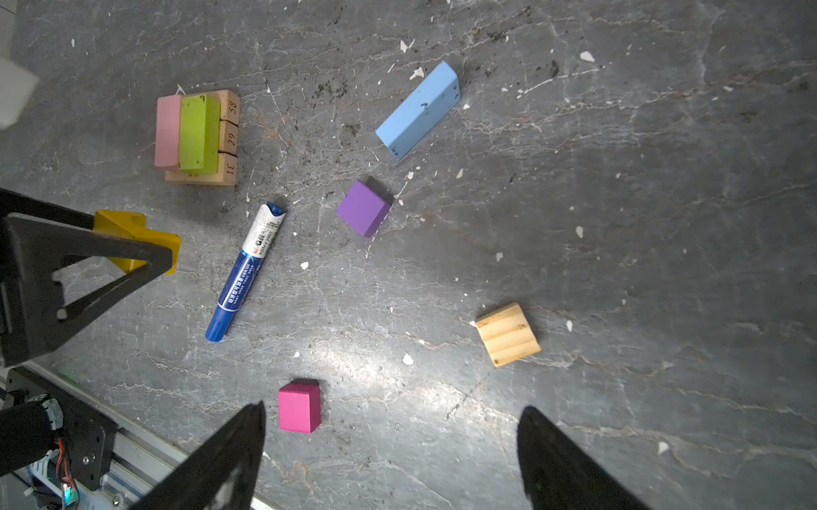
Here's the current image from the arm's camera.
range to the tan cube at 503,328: 18 centimeters.
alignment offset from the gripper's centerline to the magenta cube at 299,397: Left by 7 centimeters; down by 11 centimeters.
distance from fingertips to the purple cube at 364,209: 14 centimeters.
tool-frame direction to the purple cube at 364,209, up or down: Up.
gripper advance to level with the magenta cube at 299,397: 9 centimeters.
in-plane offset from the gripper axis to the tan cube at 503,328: Right by 7 centimeters; down by 3 centimeters.
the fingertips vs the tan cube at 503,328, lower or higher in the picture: Lower.
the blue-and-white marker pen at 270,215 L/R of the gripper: Left.
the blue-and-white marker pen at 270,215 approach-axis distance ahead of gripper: 16 centimeters.
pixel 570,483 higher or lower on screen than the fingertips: Lower.
